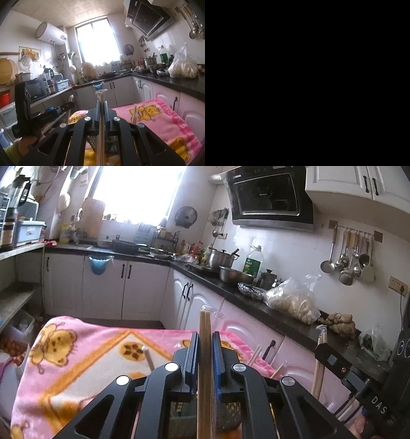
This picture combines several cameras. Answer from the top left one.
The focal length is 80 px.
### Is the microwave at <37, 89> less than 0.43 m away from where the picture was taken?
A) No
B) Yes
A

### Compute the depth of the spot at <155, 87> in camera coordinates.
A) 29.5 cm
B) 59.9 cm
B

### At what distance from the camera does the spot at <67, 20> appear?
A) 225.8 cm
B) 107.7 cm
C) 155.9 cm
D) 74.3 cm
C

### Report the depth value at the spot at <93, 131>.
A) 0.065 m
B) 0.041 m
A

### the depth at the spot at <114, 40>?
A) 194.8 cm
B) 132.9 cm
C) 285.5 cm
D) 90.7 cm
A

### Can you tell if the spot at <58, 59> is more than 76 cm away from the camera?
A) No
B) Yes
B

